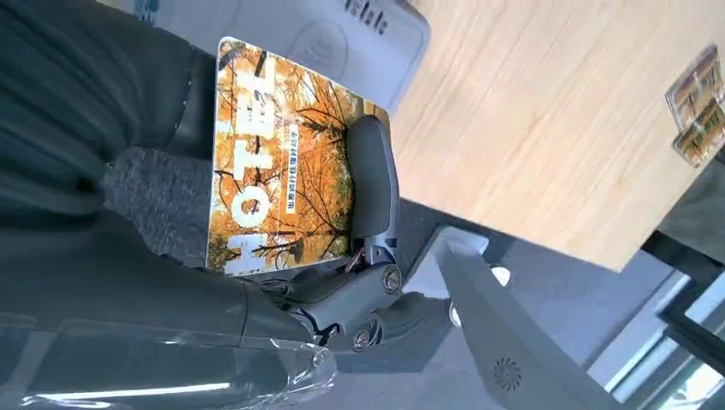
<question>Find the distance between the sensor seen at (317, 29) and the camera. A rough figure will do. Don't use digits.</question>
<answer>seventeen centimetres</answer>
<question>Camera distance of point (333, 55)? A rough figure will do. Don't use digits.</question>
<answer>seventeen centimetres</answer>
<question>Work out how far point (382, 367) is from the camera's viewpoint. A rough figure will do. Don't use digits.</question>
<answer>one hundred seventy-four centimetres</answer>
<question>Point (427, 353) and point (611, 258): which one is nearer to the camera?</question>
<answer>point (611, 258)</answer>
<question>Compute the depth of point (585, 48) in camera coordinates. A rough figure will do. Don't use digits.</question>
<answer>twenty-seven centimetres</answer>
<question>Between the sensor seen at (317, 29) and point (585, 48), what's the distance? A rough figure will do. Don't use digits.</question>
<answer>twenty-two centimetres</answer>
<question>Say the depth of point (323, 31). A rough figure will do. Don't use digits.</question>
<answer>seventeen centimetres</answer>
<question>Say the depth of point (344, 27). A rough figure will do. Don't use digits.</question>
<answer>seventeen centimetres</answer>
